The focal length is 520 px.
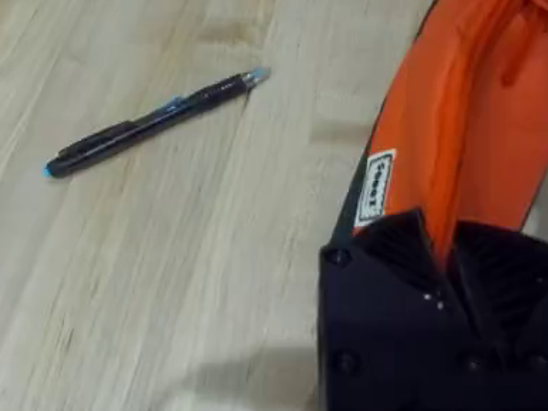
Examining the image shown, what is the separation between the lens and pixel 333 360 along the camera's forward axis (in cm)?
10.9

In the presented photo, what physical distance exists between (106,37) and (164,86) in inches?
2.47

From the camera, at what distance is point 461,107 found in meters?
0.205

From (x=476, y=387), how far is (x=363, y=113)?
23.0 cm

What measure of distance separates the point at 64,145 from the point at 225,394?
0.598 ft

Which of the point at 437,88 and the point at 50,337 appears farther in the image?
the point at 50,337

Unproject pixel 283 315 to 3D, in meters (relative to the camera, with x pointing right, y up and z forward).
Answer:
(0.005, -0.056, 0.268)

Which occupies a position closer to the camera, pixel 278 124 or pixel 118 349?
pixel 118 349

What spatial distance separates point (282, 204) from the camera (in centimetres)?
29.2

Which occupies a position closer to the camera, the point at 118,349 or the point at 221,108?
the point at 118,349

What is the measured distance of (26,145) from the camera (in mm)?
334

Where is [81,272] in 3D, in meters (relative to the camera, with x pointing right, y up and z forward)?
(-0.105, -0.037, 0.295)

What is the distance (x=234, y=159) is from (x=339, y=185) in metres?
0.065

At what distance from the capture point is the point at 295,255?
11.00 inches

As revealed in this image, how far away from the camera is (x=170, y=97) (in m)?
0.332

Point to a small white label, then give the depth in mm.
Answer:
[375, 187], 230 mm

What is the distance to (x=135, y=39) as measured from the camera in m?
0.355

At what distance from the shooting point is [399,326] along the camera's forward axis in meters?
0.117
